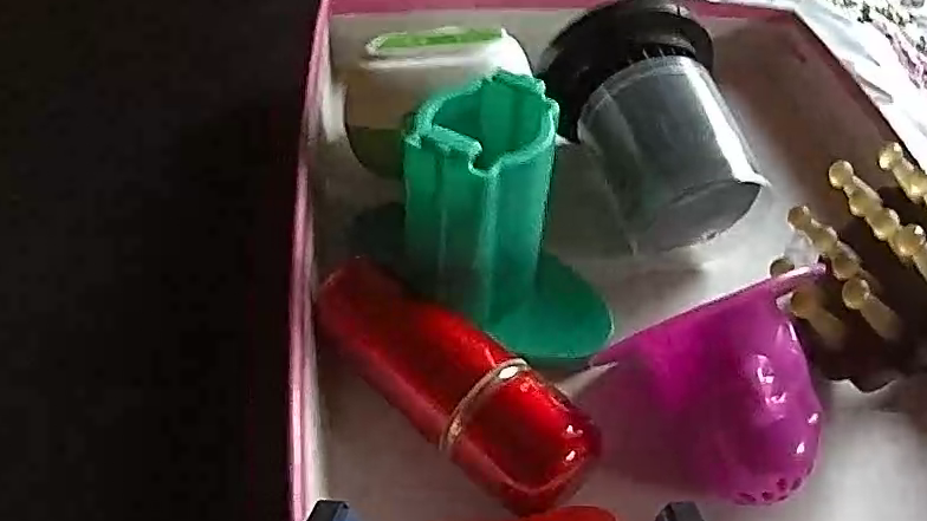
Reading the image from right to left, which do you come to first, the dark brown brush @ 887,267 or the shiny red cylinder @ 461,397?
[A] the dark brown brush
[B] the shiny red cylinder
[A]

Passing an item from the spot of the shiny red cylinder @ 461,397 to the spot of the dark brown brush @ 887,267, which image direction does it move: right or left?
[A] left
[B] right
[B]

